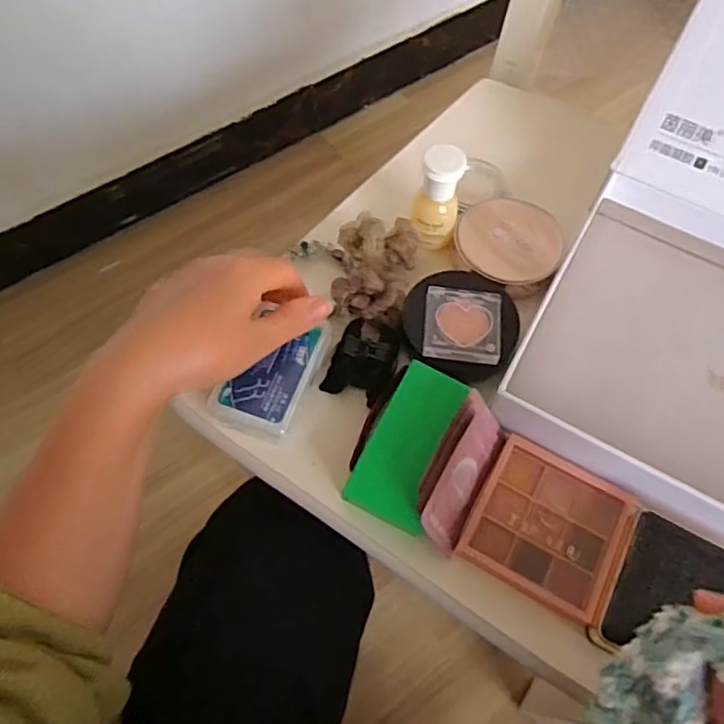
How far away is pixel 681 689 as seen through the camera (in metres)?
0.191

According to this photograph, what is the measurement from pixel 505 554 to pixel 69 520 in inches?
8.90

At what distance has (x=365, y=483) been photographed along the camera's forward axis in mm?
329

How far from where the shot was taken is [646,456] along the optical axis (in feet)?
1.196

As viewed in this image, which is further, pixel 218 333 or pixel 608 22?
pixel 608 22

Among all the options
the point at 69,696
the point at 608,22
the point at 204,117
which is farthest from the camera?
the point at 204,117

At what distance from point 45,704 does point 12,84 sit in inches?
27.88

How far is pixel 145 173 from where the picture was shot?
90.9 centimetres

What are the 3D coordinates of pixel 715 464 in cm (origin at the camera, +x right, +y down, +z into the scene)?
(21.4, 6.2, 36.2)

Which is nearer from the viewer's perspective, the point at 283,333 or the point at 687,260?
the point at 283,333

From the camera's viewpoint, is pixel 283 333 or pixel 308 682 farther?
pixel 308 682

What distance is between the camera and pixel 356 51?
95.7cm

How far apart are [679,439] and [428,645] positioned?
1.480 feet

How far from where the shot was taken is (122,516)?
31.8 centimetres

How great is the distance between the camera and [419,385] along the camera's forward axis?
0.348 meters

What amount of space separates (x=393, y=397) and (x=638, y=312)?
184 millimetres

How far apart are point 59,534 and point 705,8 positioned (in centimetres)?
47.0

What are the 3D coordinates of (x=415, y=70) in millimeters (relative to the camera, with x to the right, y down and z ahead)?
(93, -511, 1049)

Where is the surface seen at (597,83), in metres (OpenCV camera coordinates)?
(0.218, -0.257, 0.552)

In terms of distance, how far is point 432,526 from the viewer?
306 mm

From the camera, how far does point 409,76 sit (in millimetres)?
1050

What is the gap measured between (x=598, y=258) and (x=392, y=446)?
206 millimetres

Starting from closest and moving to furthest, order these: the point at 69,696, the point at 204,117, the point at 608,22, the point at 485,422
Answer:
1. the point at 69,696
2. the point at 485,422
3. the point at 608,22
4. the point at 204,117
